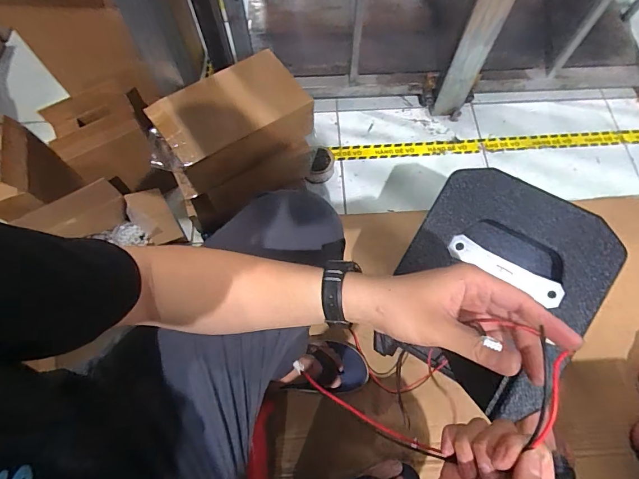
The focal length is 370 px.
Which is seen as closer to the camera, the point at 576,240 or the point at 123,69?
the point at 576,240

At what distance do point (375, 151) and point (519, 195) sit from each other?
0.589 metres

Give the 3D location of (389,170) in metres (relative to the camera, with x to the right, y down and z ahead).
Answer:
(0.194, -0.191, 1.038)

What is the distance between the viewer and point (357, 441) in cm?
76.4

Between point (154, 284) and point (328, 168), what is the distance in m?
0.703

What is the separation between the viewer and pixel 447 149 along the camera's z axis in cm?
105.3

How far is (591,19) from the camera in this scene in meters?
0.910

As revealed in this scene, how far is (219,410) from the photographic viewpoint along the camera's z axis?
0.431m

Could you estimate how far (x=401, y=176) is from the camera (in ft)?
3.380

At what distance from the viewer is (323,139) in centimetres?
106.4

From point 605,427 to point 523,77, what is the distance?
2.901 ft

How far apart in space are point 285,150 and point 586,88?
960 mm

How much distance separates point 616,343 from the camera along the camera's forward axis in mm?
832

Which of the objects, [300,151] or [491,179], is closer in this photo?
[491,179]

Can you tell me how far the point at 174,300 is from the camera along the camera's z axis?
35.4 centimetres

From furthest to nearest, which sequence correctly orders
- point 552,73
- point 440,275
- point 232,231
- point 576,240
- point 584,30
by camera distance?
point 552,73, point 584,30, point 576,240, point 232,231, point 440,275

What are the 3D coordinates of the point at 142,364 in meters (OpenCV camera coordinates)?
(-0.228, 0.161, 0.480)

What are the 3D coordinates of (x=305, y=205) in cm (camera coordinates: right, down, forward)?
(-1.6, -4.0, 43.6)

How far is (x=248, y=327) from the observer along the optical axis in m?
0.367

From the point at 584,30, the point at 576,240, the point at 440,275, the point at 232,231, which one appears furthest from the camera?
the point at 584,30

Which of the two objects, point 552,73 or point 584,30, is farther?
point 552,73

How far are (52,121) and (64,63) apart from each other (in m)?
0.182

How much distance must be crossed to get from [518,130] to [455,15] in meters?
0.401
